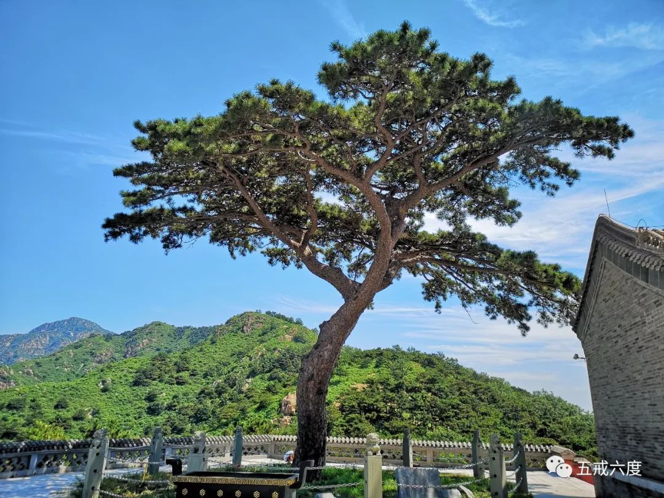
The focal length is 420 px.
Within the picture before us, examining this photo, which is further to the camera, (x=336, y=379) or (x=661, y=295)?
(x=336, y=379)

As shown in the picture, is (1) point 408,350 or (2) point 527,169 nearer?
(2) point 527,169

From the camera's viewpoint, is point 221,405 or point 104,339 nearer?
point 221,405

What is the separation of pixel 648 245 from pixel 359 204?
7.58m

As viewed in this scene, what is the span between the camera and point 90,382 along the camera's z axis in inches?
1132

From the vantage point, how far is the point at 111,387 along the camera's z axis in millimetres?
28406

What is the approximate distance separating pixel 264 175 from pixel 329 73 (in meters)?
3.95

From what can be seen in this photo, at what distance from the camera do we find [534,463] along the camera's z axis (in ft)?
50.3

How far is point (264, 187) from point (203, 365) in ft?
85.5

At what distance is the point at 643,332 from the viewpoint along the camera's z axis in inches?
292

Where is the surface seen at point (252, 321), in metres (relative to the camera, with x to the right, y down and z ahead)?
(-8.19, 7.43, 43.00)

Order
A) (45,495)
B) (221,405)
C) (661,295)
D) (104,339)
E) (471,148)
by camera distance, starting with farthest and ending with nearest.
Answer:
1. (104,339)
2. (221,405)
3. (471,148)
4. (45,495)
5. (661,295)

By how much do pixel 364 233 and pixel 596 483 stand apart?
8395mm

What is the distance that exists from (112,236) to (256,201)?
12.6 feet

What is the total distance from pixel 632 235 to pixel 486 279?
533cm

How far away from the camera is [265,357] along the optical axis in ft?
109

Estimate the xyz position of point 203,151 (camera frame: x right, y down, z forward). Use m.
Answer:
(-2.60, -1.98, 8.47)

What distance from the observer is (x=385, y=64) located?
8000mm

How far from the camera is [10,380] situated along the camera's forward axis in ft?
110

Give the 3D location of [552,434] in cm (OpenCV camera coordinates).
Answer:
(968, 817, 1834)

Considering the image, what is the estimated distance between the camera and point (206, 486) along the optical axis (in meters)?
6.00

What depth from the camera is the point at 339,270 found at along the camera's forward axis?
38.6ft

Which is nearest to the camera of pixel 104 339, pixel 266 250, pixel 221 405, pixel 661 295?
pixel 661 295
